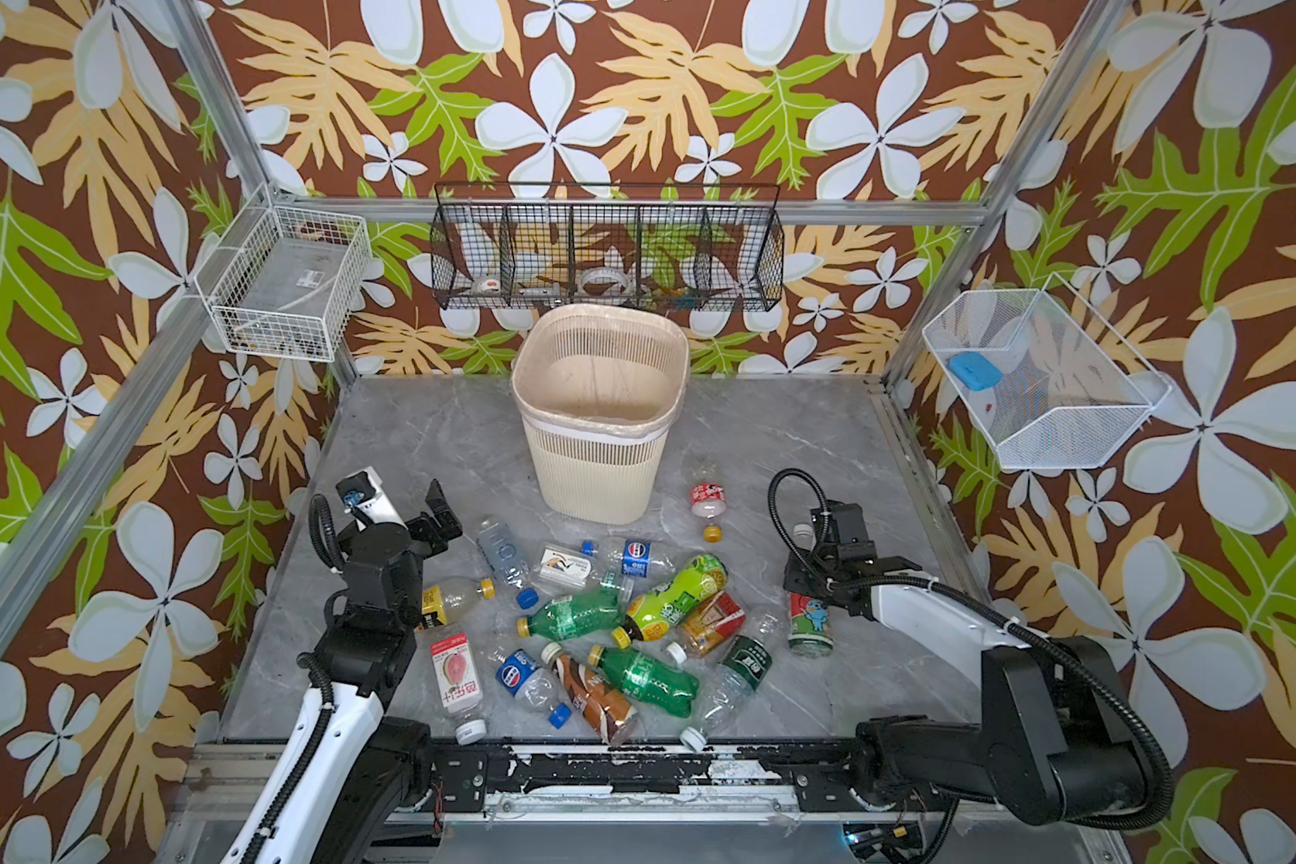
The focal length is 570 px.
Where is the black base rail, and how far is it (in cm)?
(498, 780), 76.4 cm
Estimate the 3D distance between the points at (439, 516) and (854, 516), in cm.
52.9
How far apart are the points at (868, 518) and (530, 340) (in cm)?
67.8
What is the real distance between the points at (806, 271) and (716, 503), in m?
0.466
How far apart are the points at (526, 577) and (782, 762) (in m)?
0.443
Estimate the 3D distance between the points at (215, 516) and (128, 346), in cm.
26.8
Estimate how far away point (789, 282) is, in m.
1.075
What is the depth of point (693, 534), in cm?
98.7
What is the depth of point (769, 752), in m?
0.786
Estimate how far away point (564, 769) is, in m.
0.771
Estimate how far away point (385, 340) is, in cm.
118.9
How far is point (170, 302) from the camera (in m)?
0.732
